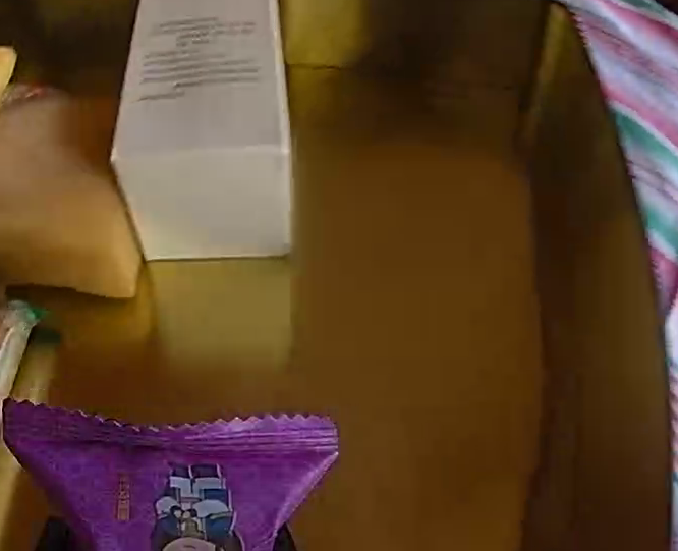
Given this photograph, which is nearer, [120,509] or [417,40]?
[120,509]

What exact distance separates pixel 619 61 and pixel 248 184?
0.710 feet

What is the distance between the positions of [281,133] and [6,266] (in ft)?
0.316

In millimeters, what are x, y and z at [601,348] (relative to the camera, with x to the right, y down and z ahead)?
(82, 19, 180)

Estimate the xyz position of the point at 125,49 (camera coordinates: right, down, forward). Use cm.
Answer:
(-8.5, -10.0, 24.7)

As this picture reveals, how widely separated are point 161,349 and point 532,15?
18.0 centimetres

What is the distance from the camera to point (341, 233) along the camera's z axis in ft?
0.694

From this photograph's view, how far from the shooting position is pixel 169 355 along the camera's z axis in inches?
7.23

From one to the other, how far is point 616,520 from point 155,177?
15.5cm

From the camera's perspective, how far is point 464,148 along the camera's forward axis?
0.780ft

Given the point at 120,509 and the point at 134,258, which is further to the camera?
the point at 134,258

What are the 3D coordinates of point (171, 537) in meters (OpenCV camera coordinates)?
(-0.025, 0.042, 0.091)

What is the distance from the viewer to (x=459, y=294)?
0.659 feet

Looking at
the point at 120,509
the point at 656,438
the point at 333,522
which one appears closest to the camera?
the point at 120,509

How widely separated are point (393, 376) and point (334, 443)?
3.08 inches

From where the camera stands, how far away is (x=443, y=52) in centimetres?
23.4

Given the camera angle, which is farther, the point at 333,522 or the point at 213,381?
the point at 213,381

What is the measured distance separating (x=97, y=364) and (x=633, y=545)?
16.1cm

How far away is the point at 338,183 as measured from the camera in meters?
0.224

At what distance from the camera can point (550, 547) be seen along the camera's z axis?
15.7 cm

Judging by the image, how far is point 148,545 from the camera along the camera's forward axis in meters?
0.089

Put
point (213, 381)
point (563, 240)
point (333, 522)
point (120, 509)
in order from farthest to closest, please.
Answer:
point (563, 240) > point (213, 381) > point (333, 522) > point (120, 509)

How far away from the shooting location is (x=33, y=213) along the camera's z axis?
171 mm
